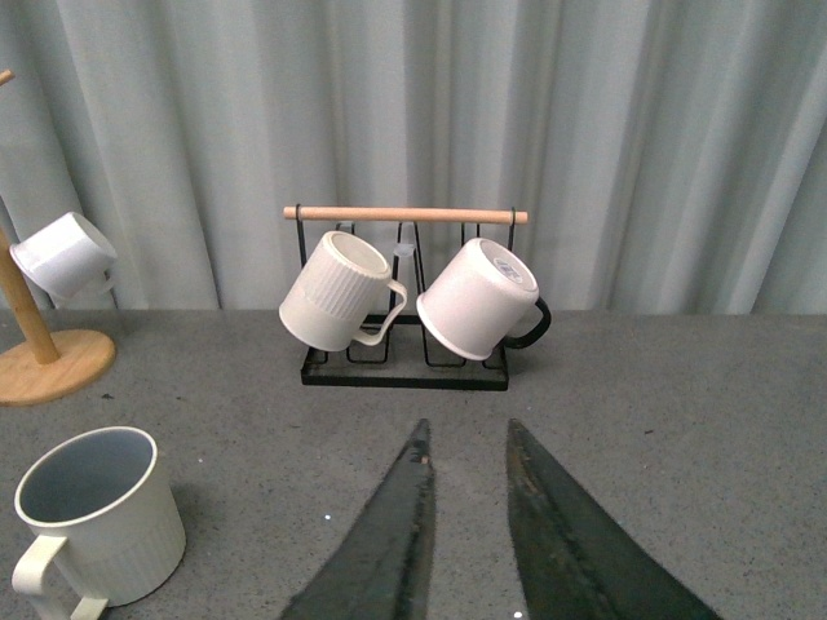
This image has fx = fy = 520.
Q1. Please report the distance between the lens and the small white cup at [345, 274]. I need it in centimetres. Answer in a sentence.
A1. Measured from the camera, the small white cup at [345, 274] is 47.3 cm away.

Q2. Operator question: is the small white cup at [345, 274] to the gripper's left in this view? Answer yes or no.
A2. yes

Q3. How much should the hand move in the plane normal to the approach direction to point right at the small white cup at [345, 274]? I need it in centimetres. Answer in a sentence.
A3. The sideways and vertical offset from the gripper's axis to the small white cup at [345, 274] is 7.3 cm left and 13.4 cm down.

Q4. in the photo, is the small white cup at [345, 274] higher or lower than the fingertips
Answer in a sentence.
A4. In the photo, the small white cup at [345, 274] appears higher than the fingertips.

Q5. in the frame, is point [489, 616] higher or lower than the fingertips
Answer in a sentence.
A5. In the frame, point [489, 616] appears lower than the fingertips.

